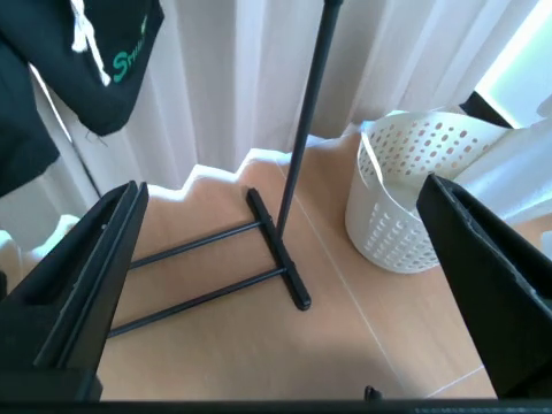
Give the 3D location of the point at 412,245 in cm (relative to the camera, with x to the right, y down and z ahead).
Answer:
(33.2, 9.4, 94.0)

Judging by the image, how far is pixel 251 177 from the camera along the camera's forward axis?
1.256 metres

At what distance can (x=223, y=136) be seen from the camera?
1065 millimetres

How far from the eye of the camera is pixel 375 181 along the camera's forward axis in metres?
0.869

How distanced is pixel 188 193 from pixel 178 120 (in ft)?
1.011

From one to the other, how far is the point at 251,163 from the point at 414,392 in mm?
819

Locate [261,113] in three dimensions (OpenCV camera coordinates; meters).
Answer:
(-0.044, -0.282, 1.131)

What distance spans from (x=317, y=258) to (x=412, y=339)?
13.14 inches

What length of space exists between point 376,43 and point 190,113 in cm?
53.5

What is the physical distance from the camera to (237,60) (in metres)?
0.850

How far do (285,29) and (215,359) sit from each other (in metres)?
0.832

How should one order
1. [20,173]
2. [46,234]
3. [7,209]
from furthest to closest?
[46,234] > [7,209] > [20,173]

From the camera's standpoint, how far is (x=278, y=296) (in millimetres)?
1054

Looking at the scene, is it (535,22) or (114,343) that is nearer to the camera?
(114,343)

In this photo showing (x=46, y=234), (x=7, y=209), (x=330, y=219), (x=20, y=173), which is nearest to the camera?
(x=20, y=173)

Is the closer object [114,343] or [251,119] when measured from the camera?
[114,343]

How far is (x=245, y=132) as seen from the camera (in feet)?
3.705

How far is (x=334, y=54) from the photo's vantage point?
102.3 centimetres

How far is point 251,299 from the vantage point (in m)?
1.038

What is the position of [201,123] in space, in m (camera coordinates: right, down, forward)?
(-0.204, -0.230, 1.027)

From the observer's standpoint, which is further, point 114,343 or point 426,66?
point 426,66

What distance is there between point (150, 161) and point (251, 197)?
1.079 feet

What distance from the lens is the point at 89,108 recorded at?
430 mm
